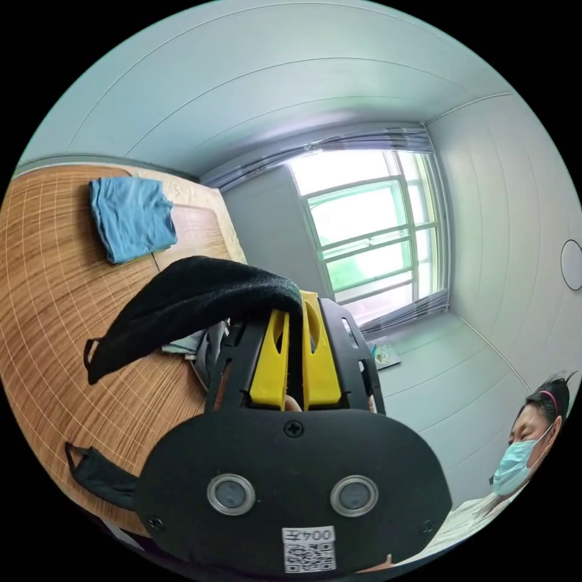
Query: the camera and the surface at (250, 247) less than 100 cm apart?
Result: No
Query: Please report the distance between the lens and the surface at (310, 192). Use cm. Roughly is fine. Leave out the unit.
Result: 203
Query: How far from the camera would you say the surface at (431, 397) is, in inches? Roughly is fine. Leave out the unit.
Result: 60
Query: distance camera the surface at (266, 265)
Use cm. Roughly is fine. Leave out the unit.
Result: 232
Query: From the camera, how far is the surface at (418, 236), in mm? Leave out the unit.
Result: 2231
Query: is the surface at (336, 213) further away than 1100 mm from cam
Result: Yes
